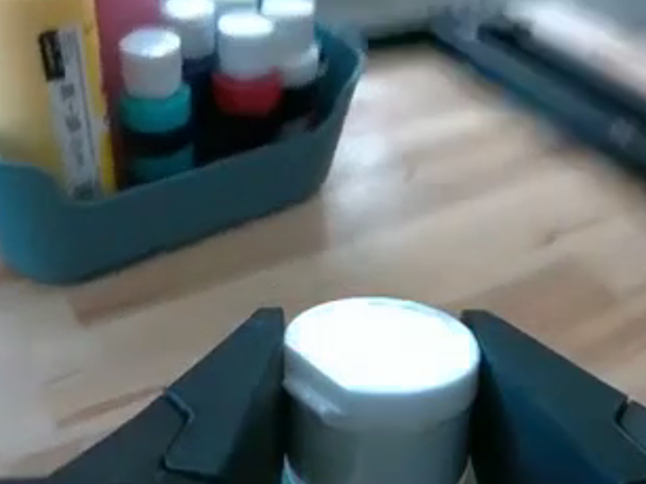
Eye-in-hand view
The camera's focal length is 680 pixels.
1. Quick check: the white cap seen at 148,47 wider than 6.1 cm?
No
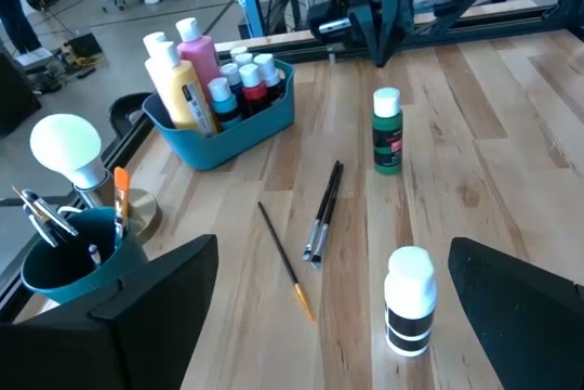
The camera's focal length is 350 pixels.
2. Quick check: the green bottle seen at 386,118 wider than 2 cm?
Yes
